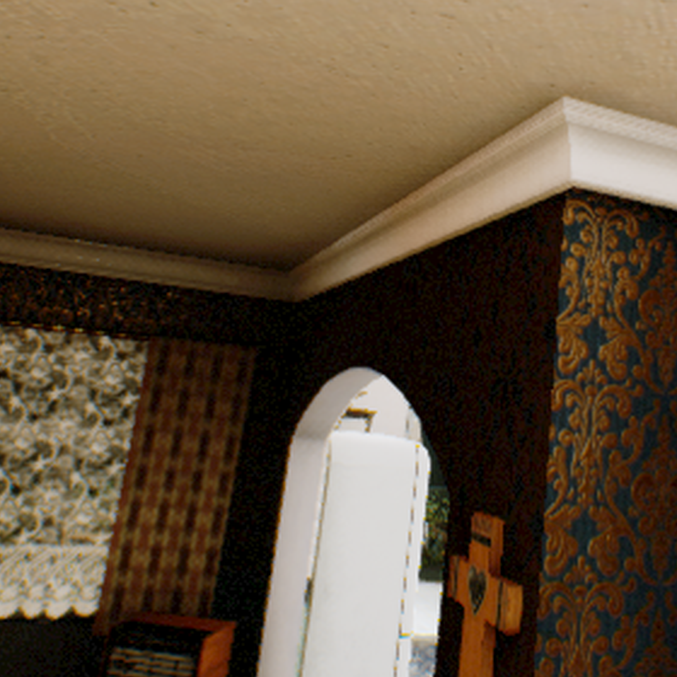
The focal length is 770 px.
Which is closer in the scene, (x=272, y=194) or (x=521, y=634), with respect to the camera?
(x=521, y=634)

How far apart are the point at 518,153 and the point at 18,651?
483 centimetres

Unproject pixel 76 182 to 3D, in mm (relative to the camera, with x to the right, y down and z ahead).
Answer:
(-1228, -785, 3959)

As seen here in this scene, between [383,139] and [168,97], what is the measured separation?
0.71 meters

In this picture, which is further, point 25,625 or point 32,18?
point 25,625

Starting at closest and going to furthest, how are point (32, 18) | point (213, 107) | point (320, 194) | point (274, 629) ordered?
point (32, 18)
point (213, 107)
point (320, 194)
point (274, 629)

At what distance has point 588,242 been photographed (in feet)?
7.30

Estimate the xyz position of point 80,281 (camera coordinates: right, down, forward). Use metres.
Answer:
(-1.73, -0.45, 5.82)

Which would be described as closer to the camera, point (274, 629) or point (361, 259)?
point (361, 259)

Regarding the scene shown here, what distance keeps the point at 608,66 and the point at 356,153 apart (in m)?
1.21

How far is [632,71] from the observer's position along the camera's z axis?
1.80 meters

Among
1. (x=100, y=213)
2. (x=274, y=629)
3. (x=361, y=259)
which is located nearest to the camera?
(x=361, y=259)

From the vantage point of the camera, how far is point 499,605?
89.5 inches

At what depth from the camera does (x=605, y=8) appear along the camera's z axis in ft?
5.01

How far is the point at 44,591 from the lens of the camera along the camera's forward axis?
584 cm

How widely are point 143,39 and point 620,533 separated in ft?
6.23

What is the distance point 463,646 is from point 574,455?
2.31 feet

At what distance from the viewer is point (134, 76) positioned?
2400mm

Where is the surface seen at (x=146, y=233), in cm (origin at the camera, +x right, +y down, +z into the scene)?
(-116, -70, 514)

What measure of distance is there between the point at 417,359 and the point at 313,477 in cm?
263

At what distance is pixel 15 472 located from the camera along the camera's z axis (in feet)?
69.0

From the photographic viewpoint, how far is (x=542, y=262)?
231 cm

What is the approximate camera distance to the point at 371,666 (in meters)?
5.93
